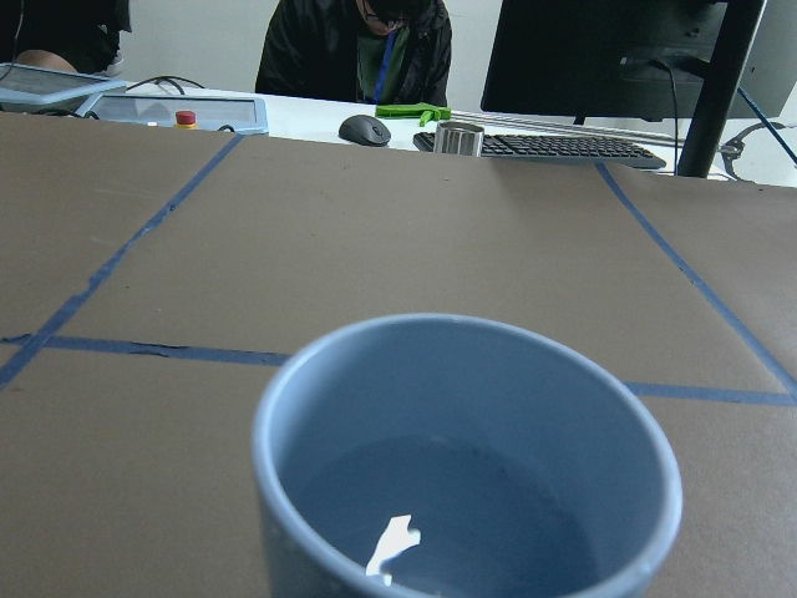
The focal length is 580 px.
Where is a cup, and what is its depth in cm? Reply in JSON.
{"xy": [441, 454], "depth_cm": 15.6}
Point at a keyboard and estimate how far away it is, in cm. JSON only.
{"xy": [543, 148], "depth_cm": 102.5}
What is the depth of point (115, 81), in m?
1.089
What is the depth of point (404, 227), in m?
0.461
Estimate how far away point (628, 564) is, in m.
0.096
